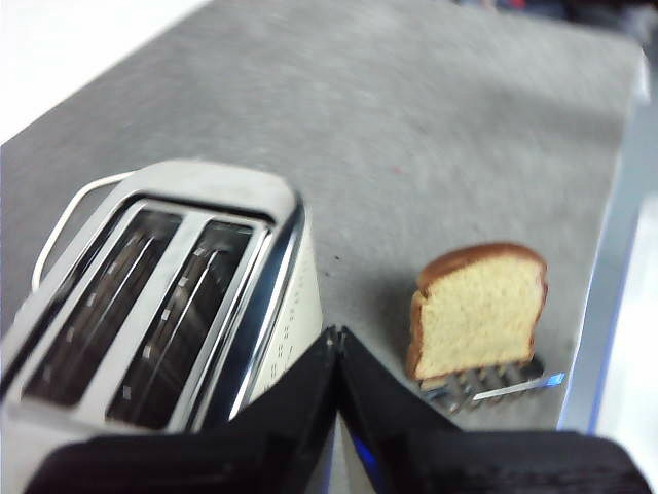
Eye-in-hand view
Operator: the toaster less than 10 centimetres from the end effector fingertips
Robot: no
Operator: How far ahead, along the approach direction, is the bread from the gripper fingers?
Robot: Looks like 24 centimetres.
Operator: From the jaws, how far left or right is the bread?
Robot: About 11 centimetres right.
